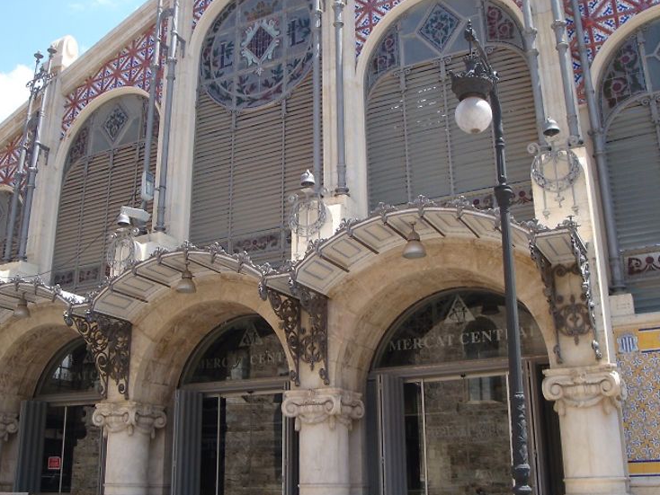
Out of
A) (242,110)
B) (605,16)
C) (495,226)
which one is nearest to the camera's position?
(495,226)

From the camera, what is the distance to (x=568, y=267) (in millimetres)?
11050

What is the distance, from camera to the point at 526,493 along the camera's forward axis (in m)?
6.91

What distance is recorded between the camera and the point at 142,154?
17394mm

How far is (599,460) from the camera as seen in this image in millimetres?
10388

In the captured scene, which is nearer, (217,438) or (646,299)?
(646,299)

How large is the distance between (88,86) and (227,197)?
5622 millimetres

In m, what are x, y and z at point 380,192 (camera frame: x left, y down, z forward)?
(-0.91, -0.98, 14.38)

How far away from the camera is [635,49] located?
1312cm

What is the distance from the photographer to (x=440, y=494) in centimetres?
1332

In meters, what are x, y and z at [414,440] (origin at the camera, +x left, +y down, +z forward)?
(-1.44, 3.28, 13.63)

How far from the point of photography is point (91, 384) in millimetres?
17395

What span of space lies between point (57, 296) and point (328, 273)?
5.32 meters

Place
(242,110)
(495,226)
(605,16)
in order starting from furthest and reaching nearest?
(242,110)
(605,16)
(495,226)

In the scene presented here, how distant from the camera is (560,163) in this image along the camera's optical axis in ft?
38.3

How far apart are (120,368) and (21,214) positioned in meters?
6.20

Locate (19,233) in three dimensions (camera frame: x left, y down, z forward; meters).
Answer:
(7.30, -0.34, 18.57)

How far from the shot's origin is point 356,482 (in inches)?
506

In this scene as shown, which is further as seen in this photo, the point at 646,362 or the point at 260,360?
the point at 260,360

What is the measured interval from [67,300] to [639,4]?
10997 mm

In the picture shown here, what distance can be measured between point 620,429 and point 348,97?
746cm

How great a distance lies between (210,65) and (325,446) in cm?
896

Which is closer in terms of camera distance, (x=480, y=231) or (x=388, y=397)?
(x=480, y=231)
